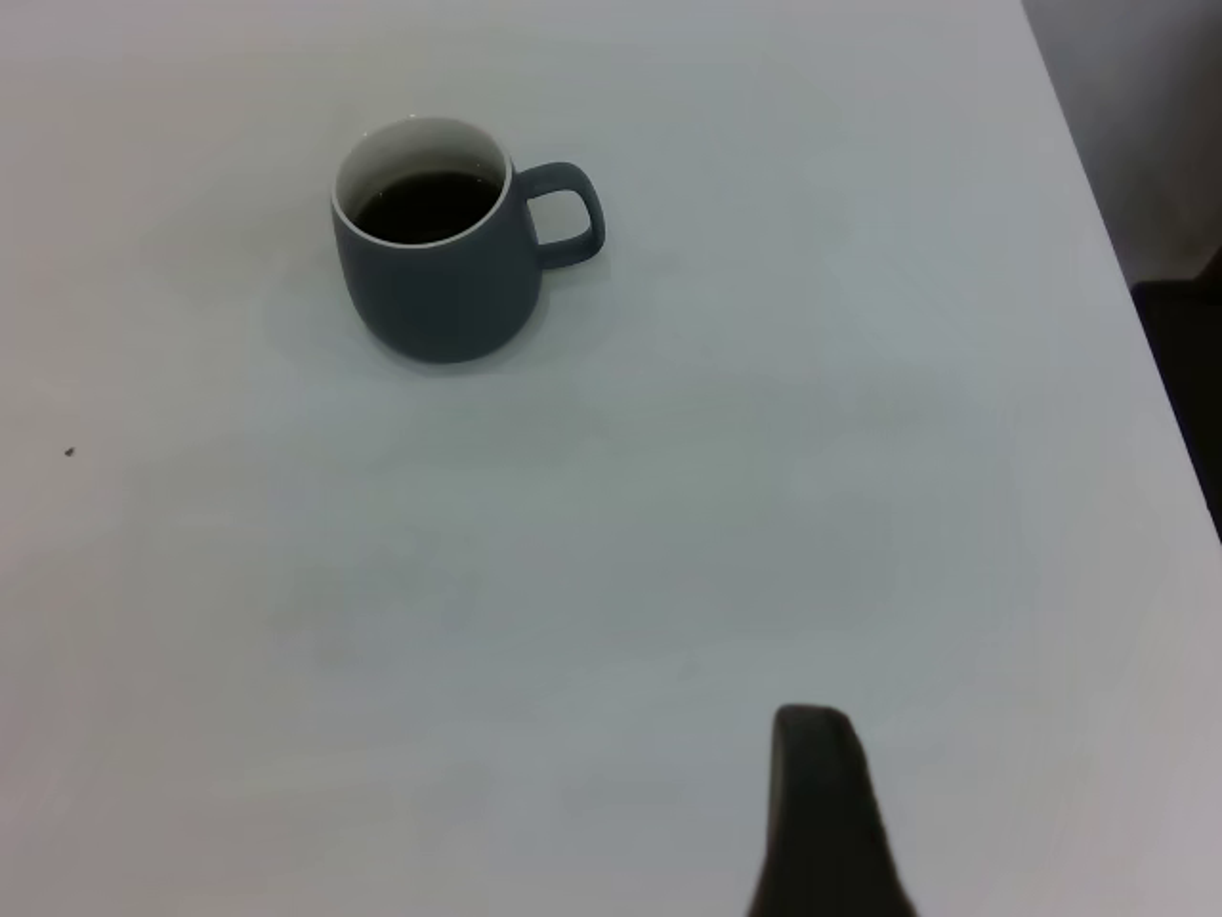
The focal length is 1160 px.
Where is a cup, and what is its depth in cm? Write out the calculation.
Location: (451, 297)
Edges: (364, 138), (533, 307)
Size in the image = sqrt((533 - 364)^2 + (307 - 138)^2) = 239 px
Physical size: about 10.8 cm
Depth = focal length * physical size / size in the image = 1160 * 10.8 / 239 = 52.4 cm
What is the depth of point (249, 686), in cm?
47.6
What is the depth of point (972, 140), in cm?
61.5
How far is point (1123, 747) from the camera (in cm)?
46.5
